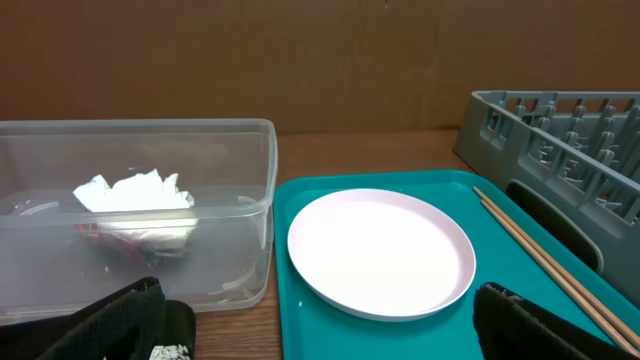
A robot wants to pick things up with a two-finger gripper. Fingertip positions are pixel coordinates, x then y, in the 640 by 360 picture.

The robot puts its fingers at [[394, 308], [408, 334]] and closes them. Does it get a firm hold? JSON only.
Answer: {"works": true}

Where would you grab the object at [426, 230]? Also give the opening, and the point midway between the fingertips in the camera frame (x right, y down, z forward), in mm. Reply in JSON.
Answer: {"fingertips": [[415, 294], [437, 344]], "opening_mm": 49, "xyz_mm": [87, 114, 270]}

